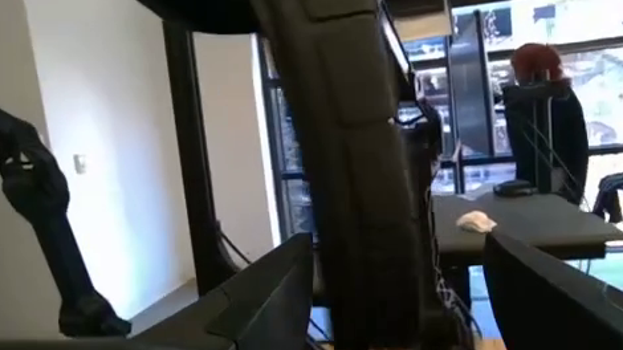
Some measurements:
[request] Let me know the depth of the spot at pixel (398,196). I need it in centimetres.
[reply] 10.4
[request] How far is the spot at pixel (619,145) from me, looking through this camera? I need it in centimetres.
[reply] 304.7
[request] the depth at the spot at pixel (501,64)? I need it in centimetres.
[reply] 325.2
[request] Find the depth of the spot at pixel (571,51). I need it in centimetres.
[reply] 308.0
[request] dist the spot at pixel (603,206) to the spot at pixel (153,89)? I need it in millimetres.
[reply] 3189
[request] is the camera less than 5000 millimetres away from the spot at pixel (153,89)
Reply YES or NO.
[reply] YES
